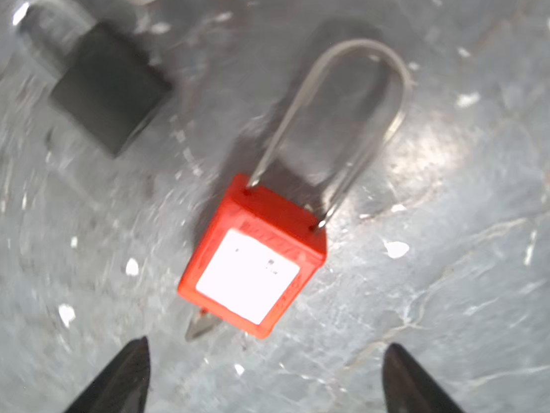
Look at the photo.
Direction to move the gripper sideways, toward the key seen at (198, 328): left.
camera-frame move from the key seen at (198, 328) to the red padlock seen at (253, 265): 1 inch right, 2 inches up and 2 inches back
